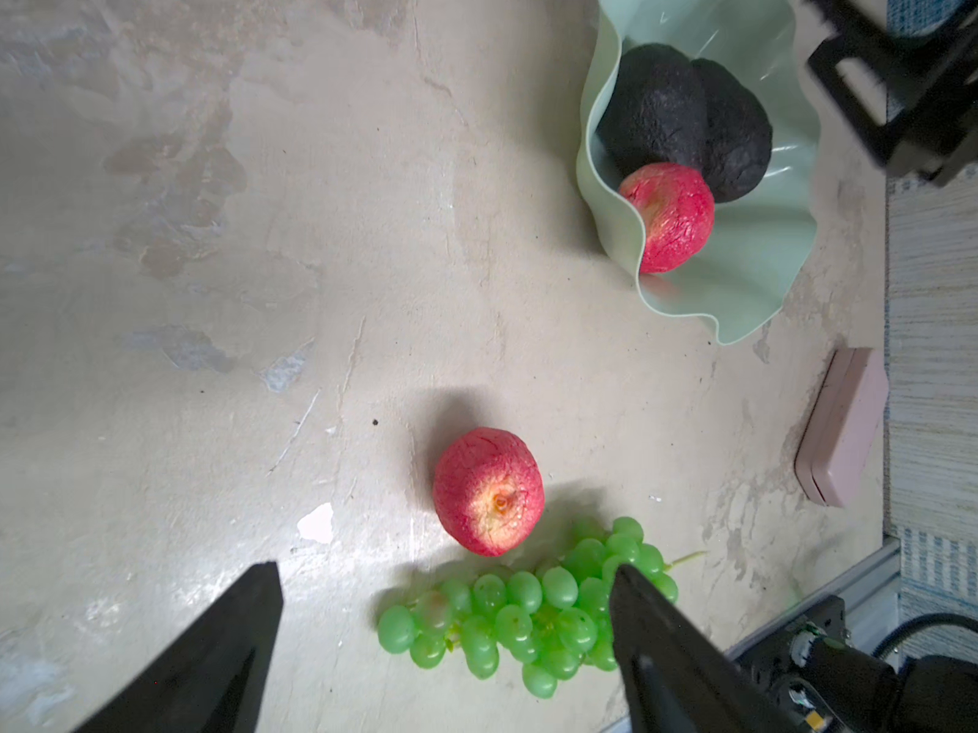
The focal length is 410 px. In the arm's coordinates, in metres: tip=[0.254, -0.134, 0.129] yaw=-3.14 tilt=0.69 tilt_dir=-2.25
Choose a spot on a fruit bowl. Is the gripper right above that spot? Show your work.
Fruit bowl: pixel (731, 286)
Where the gripper would land: (324, 480)
Error right in the picture ≈ 0.272 m
Error up in the picture ≈ 0.106 m
Picture right, in the arm's axes = (cos(yaw), sin(yaw)) = (cos(-3.14), sin(-3.14)) = (-1.000, -0.002)
Picture up, in the arm's axes = (-sin(yaw), cos(yaw)) = (0.002, -1.000)
Move = error right · picture right + error up · picture up = 0.272 · (-1.000, -0.002) + 0.106 · (0.002, -1.000) = (-0.272, -0.107) m
New position = tip + move = (0.254, -0.134) + (-0.272, -0.107) = (-0.018, -0.241) m
Length of the move = √((-0.272)² + (-0.107)²) = 0.292 m
Lined up (within 0.02 m)? 0.292 ≥ 0.02, so no
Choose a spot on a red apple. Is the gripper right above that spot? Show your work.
Red apple: pixel (487, 479)
Where the gripper would land: (324, 480)
Error right in the picture ≈ 0.063 m
Error up in the picture ≈ 0.002 m
Picture right, in the arm's axes = (cos(yaw), sin(yaw)) = (cos(-3.14), sin(-3.14)) = (-1.000, -0.002)
Picture up, in the arm's axes = (-sin(yaw), cos(yaw)) = (0.002, -1.000)
Move = error right · picture right + error up · picture up = 0.063 · (-1.000, -0.002) + 0.002 · (0.002, -1.000) = (-0.063, -0.002) m
New position = tip + move = (0.254, -0.134) + (-0.063, -0.002) = (0.191, -0.136) m
Length of the move = √((-0.063)² + (-0.002)²) = 0.063 m
Lined up (within 0.02 m)? 0.063 ≥ 0.02, so no
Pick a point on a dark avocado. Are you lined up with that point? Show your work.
Dark avocado: pixel (736, 156)
Where the gripper would land: (324, 480)
Error right in the picture ≈ 0.248 m
Error up in the picture ≈ 0.180 m
Picture right, in the arm's axes = (cos(yaw), sin(yaw)) = (cos(-3.14), sin(-3.14)) = (-1.000, -0.002)
Picture up, in the arm's axes = (-sin(yaw), cos(yaw)) = (0.002, -1.000)
Move = error right · picture right + error up · picture up = 0.248 · (-1.000, -0.002) + 0.180 · (0.002, -1.000) = (-0.248, -0.180) m
New position = tip + move = (0.254, -0.134) + (-0.248, -0.180) = (0.006, -0.314) m
Length of the move = √((-0.248)² + (-0.180)²) = 0.306 m
Lined up (within 0.02 m)? 0.306 ≥ 0.02, so no
